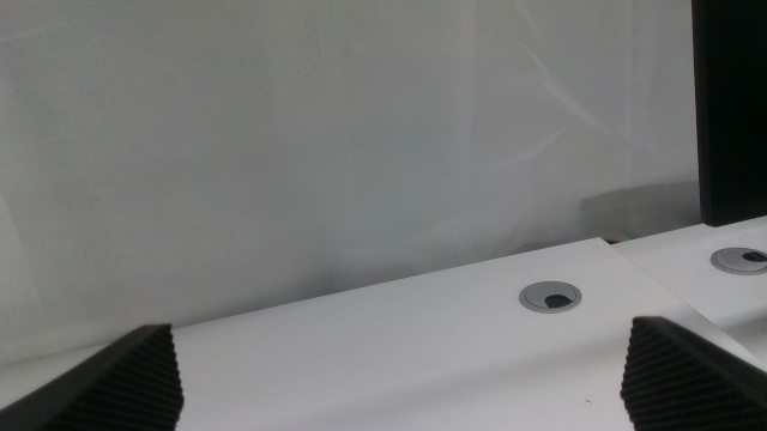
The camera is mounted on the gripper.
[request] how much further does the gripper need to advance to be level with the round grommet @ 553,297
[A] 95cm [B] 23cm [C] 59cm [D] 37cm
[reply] [D] 37cm
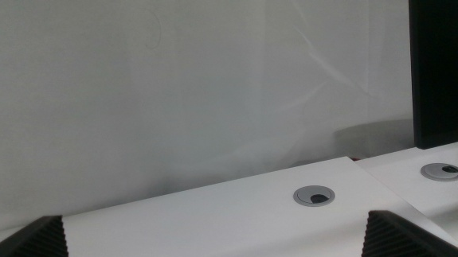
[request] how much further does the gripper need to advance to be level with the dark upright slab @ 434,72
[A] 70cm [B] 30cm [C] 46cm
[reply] [B] 30cm
